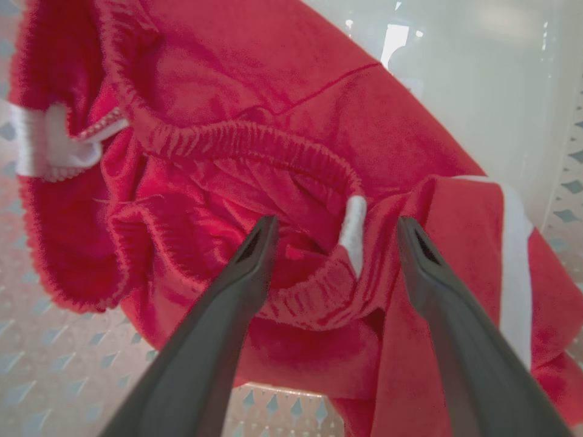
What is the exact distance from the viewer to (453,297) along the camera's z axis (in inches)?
2.70

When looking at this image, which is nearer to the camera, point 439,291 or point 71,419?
point 439,291

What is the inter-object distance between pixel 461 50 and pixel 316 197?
89mm

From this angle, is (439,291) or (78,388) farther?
(78,388)

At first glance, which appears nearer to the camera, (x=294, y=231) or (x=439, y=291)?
(x=439, y=291)

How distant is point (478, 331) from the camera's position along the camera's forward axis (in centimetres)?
6.1

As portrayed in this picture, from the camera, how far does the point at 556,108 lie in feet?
0.377

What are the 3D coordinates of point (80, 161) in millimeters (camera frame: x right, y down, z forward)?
(-69, -19, 105)

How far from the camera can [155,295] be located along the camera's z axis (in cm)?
12.2

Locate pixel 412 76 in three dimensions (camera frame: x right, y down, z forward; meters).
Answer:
(0.053, -0.063, 0.123)

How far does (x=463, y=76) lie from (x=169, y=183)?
13.1 centimetres

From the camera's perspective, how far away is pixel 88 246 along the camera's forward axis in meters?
0.107

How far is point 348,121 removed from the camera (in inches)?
4.66

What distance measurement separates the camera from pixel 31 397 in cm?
10.2

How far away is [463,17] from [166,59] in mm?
123

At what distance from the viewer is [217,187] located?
0.122 m

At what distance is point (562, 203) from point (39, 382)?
21.3cm

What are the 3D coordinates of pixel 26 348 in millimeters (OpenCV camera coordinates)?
(-84, 41, 102)

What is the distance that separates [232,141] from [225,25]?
0.049 metres

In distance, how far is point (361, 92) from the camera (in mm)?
118

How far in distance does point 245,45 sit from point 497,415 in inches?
5.47
